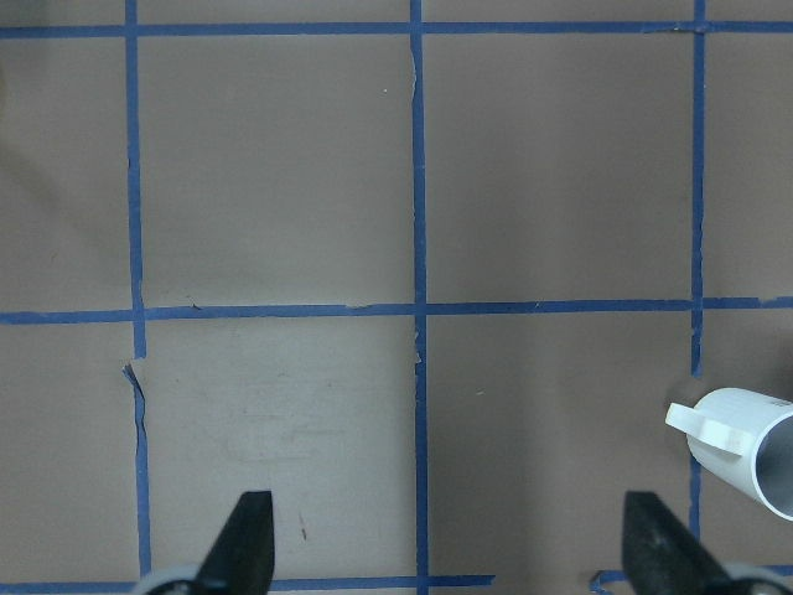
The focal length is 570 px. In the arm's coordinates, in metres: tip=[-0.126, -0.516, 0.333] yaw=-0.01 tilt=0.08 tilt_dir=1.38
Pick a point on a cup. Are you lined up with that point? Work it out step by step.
Cup: at (739, 430)
Going straight down, the gripper lands at: (409, 356)
Offset right in the image: about 0.236 m
Offset up in the image: about -0.048 m
Image right, in the arm's axes = (cos(yaw), sin(yaw)) = (cos(-0.01), sin(-0.01)) = (1.000, -0.010)
Image up, in the arm's axes = (-sin(yaw), cos(yaw)) = (0.010, 1.000)
Move = offset right * image right + offset up * image up = 0.236 * (1.000, -0.010) + (-0.048) * (0.010, 1.000) = (0.236, -0.050) m
Goal = tip + move = (-0.126, -0.516) + (0.236, -0.050) = (0.110, -0.566) m
Distance to move = sqrt(0.236^2 + (-0.050)^2) = 0.241 m
Lined up (within 0.02 m)? 0.241 >= 0.02, so no
